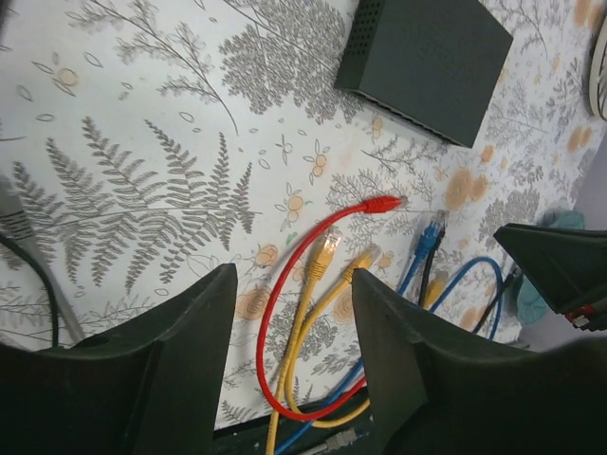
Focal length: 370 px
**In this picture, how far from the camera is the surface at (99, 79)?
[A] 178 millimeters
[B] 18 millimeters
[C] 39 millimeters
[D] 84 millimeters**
[A]

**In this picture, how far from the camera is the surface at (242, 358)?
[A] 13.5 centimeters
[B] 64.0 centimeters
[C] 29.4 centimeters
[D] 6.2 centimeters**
[C]

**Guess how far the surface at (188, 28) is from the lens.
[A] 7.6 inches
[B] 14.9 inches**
[A]

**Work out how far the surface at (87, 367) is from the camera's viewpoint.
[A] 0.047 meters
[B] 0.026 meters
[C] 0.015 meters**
[A]

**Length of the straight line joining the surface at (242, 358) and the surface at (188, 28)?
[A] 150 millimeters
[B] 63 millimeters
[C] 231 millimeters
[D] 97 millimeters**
[C]

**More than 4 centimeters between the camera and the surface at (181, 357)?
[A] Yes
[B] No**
[A]

